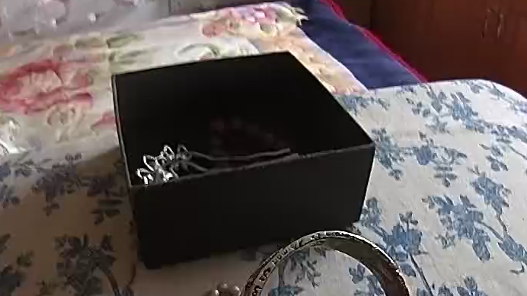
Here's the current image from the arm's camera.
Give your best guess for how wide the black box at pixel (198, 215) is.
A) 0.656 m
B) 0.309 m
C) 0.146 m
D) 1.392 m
C) 0.146 m
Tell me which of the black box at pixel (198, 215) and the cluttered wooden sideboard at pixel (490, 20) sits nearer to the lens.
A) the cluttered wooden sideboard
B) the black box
B) the black box
